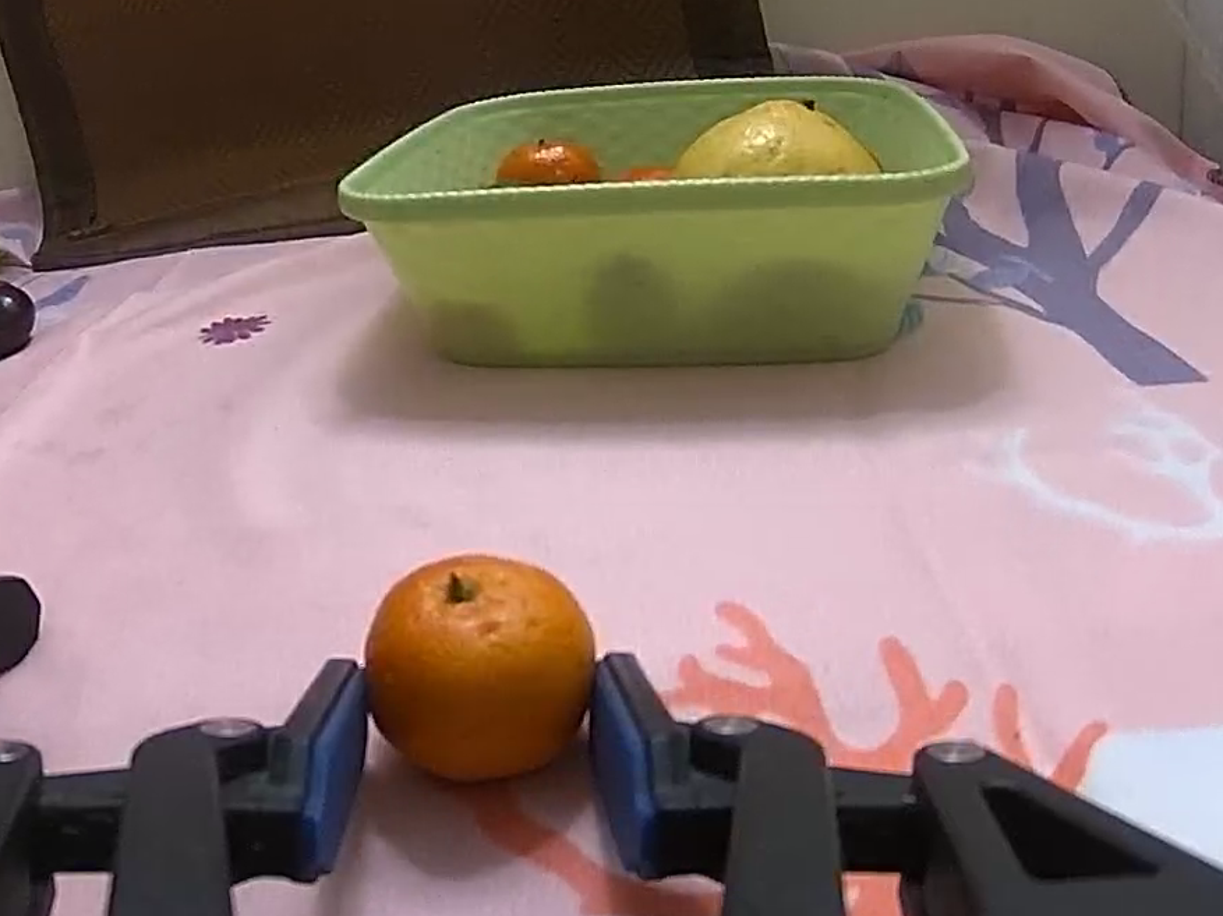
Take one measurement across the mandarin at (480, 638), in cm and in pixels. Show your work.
Real size ≈ 3.2 cm
Edges: (480, 552), (480, 782)
Apparent size = 782 - 552 = 230 px
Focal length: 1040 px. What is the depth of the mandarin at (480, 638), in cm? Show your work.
Distance = focal length × real size / apparent size = 1040 × 3.2 / 230 = 14.5 cm
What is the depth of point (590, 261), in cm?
25.6
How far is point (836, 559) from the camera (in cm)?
19.1
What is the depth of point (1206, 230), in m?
0.288
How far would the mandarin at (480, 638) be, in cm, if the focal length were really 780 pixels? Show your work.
Distance = focal length × real size / apparent size = 780 × 3.2 / 230 = 10.9 cm
